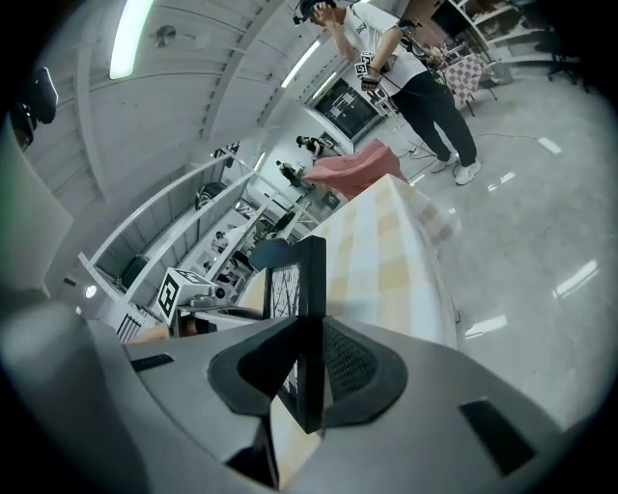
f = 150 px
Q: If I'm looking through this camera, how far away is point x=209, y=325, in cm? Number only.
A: 14.5
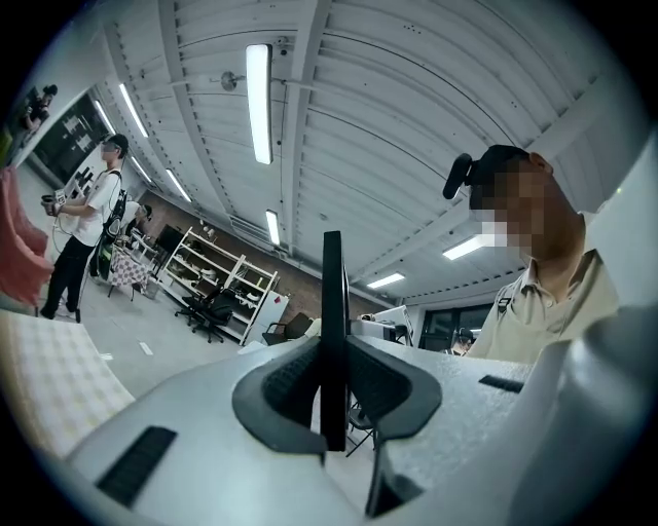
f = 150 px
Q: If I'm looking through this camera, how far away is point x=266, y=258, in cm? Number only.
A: 452.2
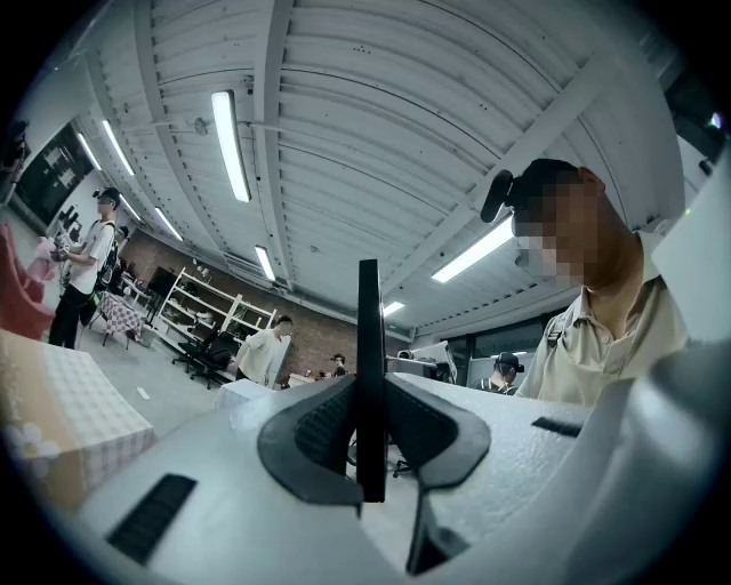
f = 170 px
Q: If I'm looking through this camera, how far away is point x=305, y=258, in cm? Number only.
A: 322.4
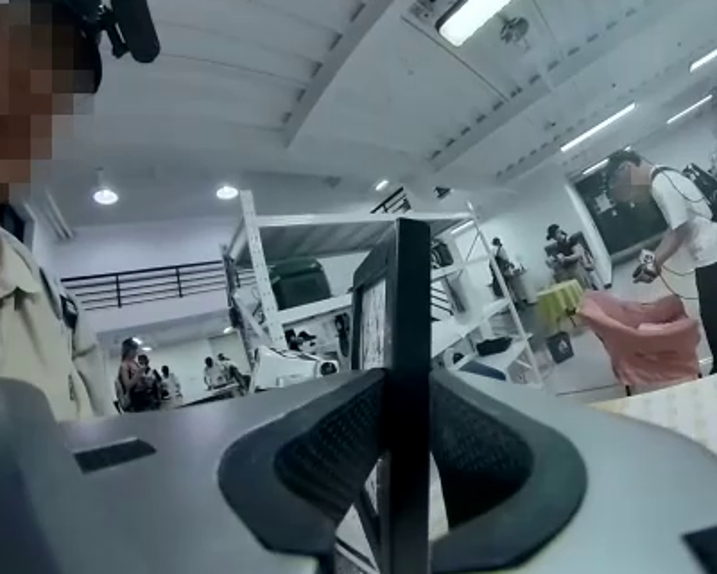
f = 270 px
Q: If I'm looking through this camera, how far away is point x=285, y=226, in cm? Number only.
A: 126.6
